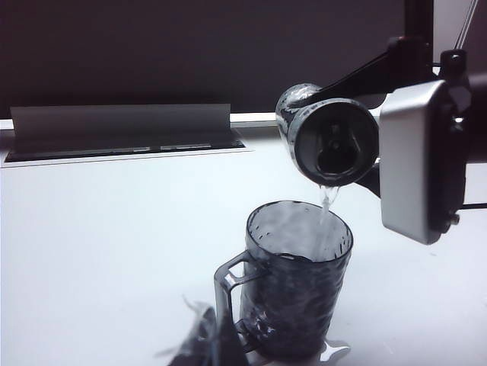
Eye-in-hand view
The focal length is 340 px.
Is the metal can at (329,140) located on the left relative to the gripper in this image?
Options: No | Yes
No
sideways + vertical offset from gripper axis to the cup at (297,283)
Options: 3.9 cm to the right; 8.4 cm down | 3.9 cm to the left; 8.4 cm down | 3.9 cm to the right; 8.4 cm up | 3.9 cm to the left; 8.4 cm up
3.9 cm to the right; 8.4 cm down
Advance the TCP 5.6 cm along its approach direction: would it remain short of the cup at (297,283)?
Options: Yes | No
Yes
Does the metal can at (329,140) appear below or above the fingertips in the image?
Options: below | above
above
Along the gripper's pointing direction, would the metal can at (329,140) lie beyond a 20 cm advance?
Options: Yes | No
No
